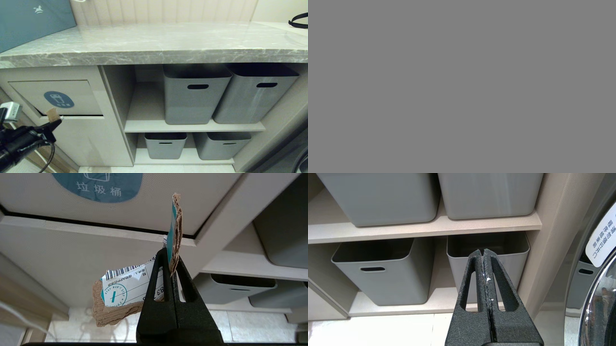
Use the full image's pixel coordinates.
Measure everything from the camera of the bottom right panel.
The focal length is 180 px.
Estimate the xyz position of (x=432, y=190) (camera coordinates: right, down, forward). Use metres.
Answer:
(-0.071, -0.168, 0.448)

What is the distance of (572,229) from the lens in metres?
0.387

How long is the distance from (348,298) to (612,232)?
90.0 centimetres

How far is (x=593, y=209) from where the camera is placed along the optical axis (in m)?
0.263

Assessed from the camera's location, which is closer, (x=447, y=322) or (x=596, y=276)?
(x=596, y=276)

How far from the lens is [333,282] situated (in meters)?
0.700

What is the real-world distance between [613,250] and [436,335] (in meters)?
0.670

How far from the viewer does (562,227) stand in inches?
15.16

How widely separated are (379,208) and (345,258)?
28.8 centimetres

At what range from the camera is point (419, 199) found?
431 millimetres

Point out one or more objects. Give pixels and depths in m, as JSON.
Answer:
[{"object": "grey plastic baskets", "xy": [384, 272], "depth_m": 0.602}]

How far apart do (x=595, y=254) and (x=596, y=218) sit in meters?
0.053

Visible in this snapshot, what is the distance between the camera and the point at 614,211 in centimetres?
21.5

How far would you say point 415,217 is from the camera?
47.0cm

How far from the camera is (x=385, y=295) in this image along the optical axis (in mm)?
714

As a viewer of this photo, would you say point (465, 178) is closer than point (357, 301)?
Yes

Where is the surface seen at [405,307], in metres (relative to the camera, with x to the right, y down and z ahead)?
(-0.243, 0.206, 0.787)

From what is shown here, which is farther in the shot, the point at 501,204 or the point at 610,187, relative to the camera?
the point at 501,204
